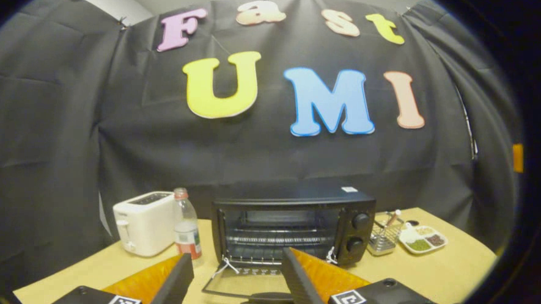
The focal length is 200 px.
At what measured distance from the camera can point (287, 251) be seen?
13.7 cm

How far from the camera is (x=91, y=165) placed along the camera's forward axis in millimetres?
633

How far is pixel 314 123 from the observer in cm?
76.8

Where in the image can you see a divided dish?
(422, 238)

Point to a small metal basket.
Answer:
(384, 235)

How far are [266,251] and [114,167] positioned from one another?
0.836 m

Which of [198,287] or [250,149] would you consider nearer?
[198,287]

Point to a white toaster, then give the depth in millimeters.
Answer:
[144,223], 411 millimeters

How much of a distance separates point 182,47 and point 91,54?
55.3 cm

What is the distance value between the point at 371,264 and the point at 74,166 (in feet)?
3.860

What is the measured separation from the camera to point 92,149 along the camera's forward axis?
0.652 meters

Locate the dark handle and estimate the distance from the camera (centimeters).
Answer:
[266,299], 25.0 centimeters

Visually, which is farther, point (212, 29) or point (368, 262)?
point (212, 29)

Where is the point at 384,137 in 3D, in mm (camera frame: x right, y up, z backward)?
(512, 83, -761)

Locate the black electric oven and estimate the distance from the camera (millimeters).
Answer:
(293, 227), 591 millimeters

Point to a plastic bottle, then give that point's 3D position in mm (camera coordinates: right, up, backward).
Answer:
(186,231), at (-190, -211, -392)

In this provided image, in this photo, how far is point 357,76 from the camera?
2.548 ft

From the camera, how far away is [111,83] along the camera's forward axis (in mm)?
752

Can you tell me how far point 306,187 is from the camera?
1.701 ft

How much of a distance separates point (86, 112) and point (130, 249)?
781 millimetres

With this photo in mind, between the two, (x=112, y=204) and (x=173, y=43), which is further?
(x=173, y=43)

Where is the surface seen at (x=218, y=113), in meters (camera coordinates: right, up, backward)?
(-0.205, 0.182, -0.761)

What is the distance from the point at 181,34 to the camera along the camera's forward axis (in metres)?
0.839
